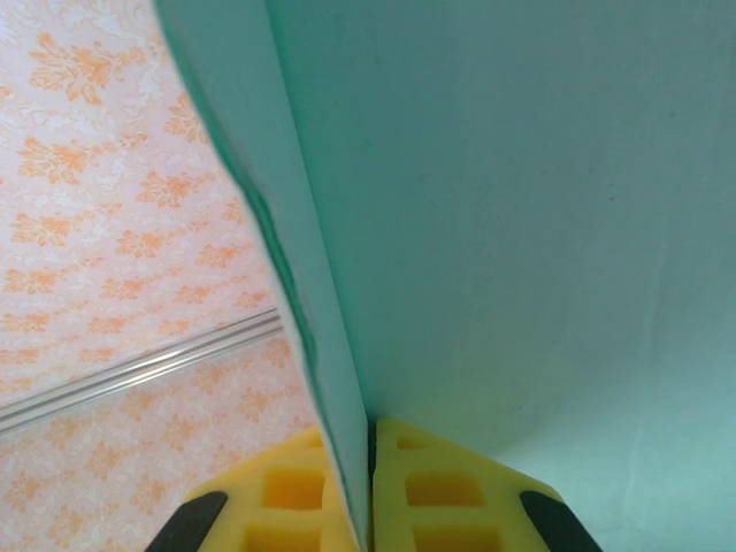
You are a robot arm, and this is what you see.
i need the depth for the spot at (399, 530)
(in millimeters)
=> 55
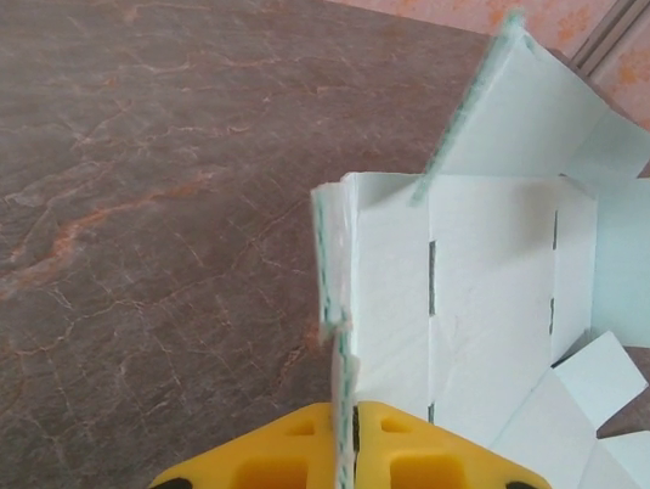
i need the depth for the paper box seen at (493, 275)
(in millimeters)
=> 158
